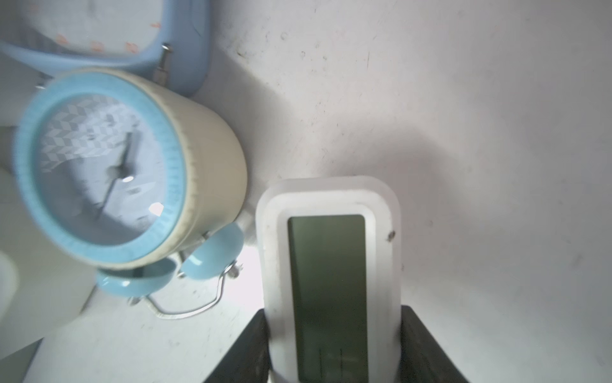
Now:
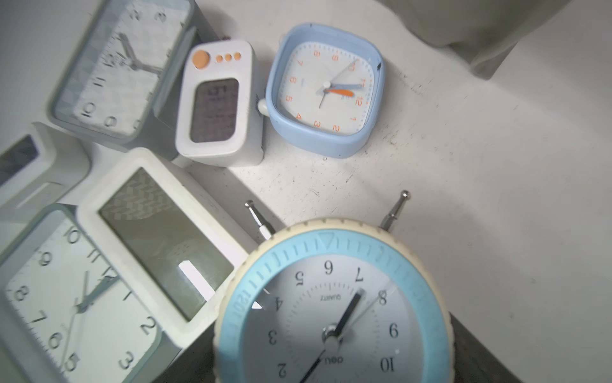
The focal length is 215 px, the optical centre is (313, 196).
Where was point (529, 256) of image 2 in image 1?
[423, 191]
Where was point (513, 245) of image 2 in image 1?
[404, 180]
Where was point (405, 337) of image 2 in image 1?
moved
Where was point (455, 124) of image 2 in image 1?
[331, 9]
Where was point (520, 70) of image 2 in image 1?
out of view
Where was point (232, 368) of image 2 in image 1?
moved
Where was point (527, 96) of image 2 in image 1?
out of view
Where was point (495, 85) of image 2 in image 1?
out of view
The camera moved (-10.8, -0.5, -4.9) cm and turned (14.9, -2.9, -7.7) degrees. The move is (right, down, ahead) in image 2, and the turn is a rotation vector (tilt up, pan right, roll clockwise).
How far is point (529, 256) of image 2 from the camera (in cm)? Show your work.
Same point in image 1: (423, 191)
Lens distortion: small
Without the rotation = (423, 191) rotated by (-14.9, 2.9, 7.7) degrees = (437, 265)
Disparity in x = 437 - 529 = -92 px
Pixels from centre = 437 - 313 = 124 px
Depth = (focal length × move right - pixels from centre × move ahead) / disparity = (215 × (-10.8) - 124 × (-4.9)) / (-92) = (-2322 - (-607.6)) / (-92) = -1714.4 / (-92) = 18.6 cm
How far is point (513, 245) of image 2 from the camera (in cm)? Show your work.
Same point in image 1: (404, 180)
Lens distortion: small
Without the rotation = (404, 180) rotated by (-14.9, 2.9, 7.7) degrees = (417, 250)
Disparity in x = 417 - 513 = -96 px
Pixels from centre = 417 - 313 = 104 px
Depth = (focal length × move right - pixels from centre × move ahead) / disparity = (215 × (-10.8) - 104 × (-4.9)) / (-96) = (-2322 - (-509.6)) / (-96) = -1812.4 / (-96) = 18.9 cm
